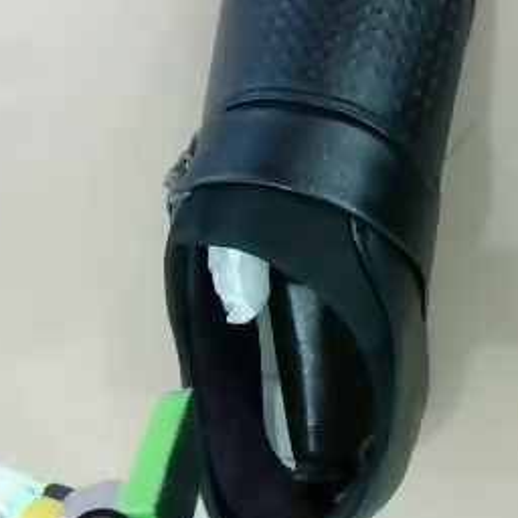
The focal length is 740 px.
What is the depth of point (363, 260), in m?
0.18
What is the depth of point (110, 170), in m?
0.30
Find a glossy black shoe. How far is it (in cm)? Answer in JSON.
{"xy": [308, 173], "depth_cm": 17.6}
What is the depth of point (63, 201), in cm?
31.4
